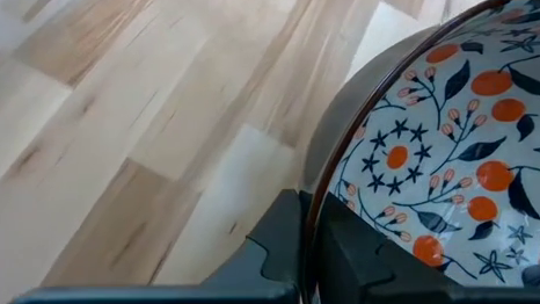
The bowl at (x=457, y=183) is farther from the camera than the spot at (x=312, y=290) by 6.1 centimeters.
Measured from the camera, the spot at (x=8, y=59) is 20.1 centimeters away.
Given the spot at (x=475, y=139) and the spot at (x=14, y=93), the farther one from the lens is the spot at (x=14, y=93).
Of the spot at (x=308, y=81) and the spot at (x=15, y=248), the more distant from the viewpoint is the spot at (x=308, y=81).
